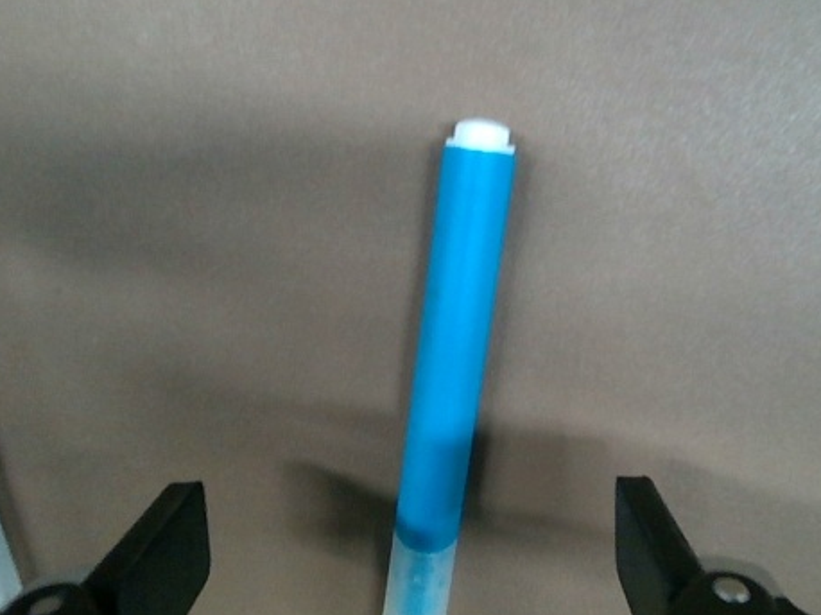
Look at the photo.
right shift needed to reach the blue marker seen at (454, 382)?
Yes.
